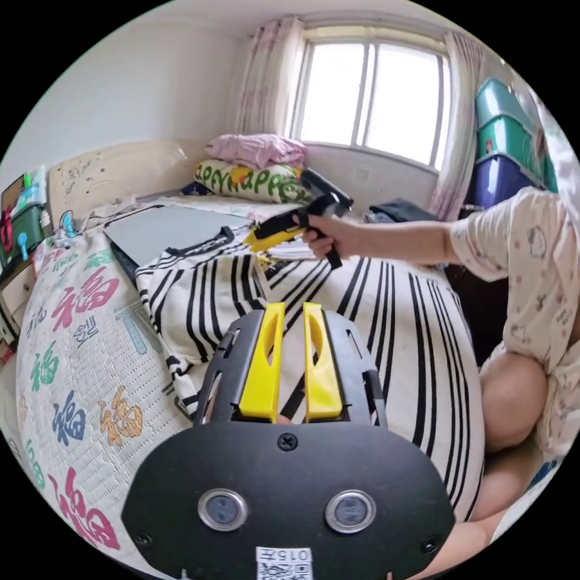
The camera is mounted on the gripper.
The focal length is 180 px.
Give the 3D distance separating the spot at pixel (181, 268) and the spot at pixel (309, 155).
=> about 206.3 centimeters
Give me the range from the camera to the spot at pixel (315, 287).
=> about 42.4 centimeters
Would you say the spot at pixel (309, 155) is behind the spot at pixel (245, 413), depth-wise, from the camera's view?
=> yes
